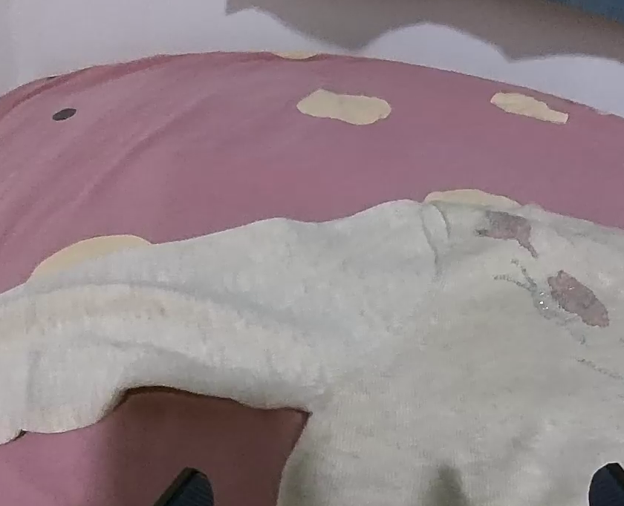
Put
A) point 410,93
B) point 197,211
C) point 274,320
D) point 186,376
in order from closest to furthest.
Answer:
point 186,376
point 274,320
point 197,211
point 410,93

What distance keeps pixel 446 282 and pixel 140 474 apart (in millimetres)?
197

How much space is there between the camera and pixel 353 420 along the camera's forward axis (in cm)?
18.6

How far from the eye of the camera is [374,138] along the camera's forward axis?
43.5 centimetres

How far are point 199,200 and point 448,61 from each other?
55.1 centimetres

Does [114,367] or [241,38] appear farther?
[241,38]

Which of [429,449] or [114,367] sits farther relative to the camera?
[114,367]

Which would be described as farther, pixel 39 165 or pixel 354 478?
pixel 39 165

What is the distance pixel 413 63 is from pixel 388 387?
66.2cm

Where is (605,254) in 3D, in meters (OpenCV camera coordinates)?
(0.213, -0.007, 0.289)

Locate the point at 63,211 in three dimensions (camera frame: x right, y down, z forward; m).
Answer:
(-0.211, -0.044, 0.346)

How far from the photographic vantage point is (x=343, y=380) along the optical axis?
0.20m

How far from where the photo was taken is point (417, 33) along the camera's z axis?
69.0cm

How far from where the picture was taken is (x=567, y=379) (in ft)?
0.67

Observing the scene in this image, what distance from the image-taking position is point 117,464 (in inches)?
6.80

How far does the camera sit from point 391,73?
610mm

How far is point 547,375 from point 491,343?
0.04 m

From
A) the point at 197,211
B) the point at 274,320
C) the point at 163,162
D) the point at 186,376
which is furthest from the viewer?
the point at 163,162

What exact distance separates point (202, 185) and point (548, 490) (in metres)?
0.32

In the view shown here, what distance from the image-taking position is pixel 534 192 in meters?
0.37

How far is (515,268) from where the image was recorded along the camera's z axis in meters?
0.27

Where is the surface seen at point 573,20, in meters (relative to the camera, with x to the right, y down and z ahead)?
(0.401, -0.416, 0.604)

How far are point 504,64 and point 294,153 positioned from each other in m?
0.49
